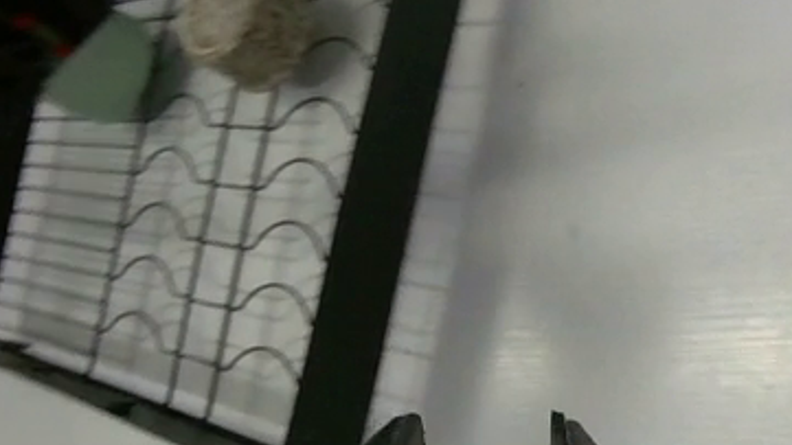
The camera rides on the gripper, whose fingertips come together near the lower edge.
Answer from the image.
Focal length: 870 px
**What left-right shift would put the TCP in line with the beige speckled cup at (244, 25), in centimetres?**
Left by 14.1 cm.

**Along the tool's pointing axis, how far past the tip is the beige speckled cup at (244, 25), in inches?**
About 13.3 in.

